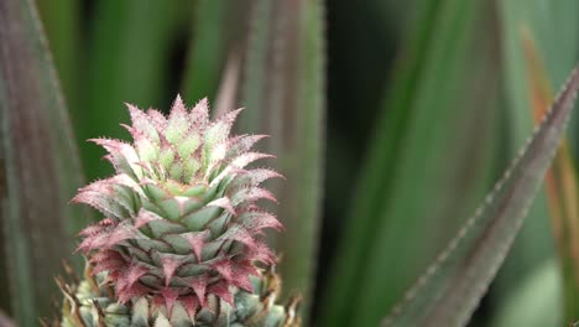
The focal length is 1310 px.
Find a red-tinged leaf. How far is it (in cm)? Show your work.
Pixel: (259, 221)
Edge pixels: (239, 218), (282, 226)
Span in pixels = sqrt((282 - 239)^2 + (226 - 218)^2) = 44 px
Real span ≈ 1.5 cm
Depth = focal length * real span / span in pixels = 1310 * 1.5 / 44 = 44.7 cm
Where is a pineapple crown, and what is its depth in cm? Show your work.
Pixel: (180, 211)
Edge pixels: (162, 305), (199, 102)
Span in pixels = sqrt((199 - 162)^2 + (305 - 102)^2) = 206 px
Real span ≈ 7.0 cm
Depth = focal length * real span / span in pixels = 1310 * 7.0 / 206 = 44.5 cm
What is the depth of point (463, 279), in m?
0.51
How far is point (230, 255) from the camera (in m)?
0.45
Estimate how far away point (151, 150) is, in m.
0.44
